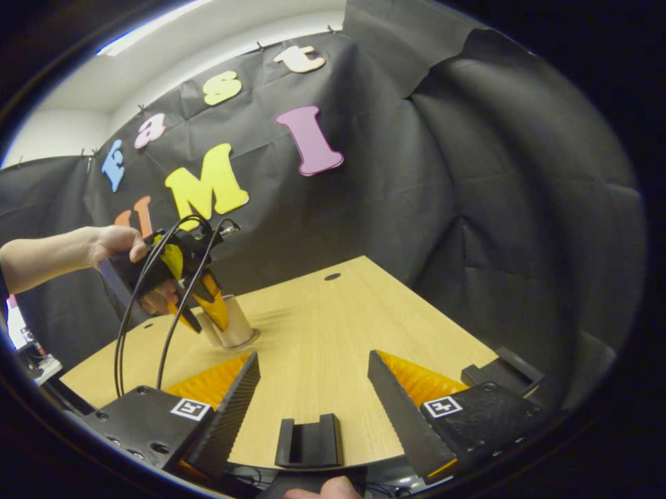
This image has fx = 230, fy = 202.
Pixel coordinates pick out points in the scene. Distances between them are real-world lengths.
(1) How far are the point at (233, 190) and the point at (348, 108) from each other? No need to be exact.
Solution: 557 millimetres
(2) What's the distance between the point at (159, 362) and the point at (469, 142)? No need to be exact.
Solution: 1059 millimetres
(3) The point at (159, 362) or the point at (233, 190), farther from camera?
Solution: The point at (233, 190)
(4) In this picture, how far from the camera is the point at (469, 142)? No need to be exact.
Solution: 518 millimetres
